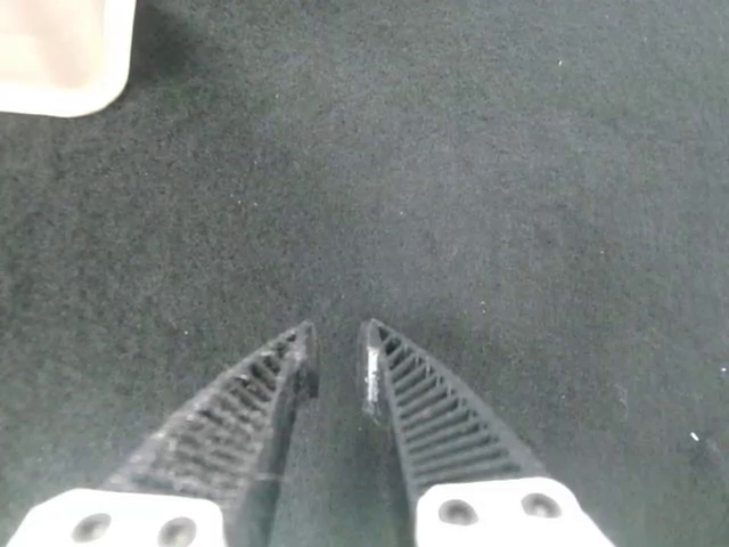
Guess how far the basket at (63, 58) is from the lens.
Approximately 157 millimeters.
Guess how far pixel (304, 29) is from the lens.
Approximately 189 millimeters.
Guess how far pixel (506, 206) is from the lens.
Approximately 188 millimeters.
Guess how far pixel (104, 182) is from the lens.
Approximately 160 millimeters.
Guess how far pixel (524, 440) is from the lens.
Approximately 168 millimeters.
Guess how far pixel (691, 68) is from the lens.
Approximately 225 millimeters.
